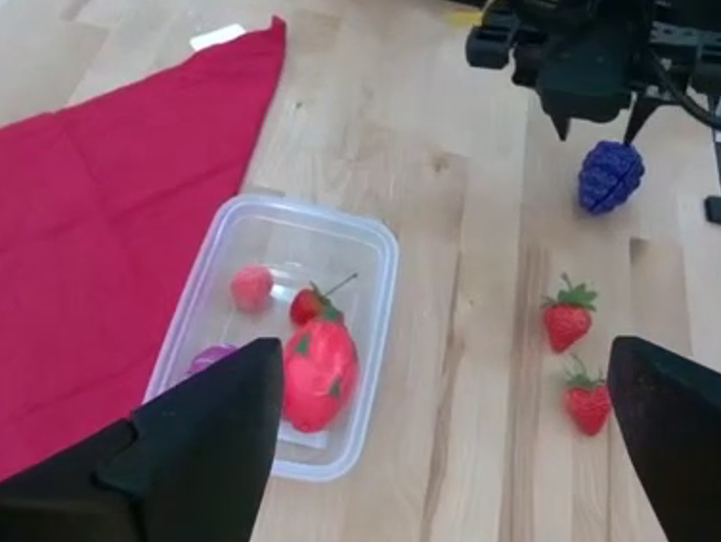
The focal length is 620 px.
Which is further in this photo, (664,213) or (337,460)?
(664,213)

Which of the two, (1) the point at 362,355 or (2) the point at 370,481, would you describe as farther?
(1) the point at 362,355

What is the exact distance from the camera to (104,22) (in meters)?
0.55

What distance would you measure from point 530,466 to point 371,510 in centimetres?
10.7

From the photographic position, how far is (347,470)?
0.37 m

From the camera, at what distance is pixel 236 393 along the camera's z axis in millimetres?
84

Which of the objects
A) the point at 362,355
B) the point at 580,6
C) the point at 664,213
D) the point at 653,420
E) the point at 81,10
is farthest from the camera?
the point at 81,10

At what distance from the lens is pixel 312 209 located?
452mm

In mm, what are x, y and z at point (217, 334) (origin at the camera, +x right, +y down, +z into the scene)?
(-95, 42, 419)

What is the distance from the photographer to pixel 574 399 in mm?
406

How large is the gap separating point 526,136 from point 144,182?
324mm

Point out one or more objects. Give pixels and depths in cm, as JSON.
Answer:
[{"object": "large red fruit", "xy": [320, 374], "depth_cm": 36.4}]

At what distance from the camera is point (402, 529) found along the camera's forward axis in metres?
0.37

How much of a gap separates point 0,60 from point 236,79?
18.8cm

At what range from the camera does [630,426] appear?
96 millimetres

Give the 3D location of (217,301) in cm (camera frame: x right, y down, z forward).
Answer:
(-9.7, 2.1, 43.1)

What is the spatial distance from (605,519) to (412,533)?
0.411 ft

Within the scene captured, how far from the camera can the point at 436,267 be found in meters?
0.47
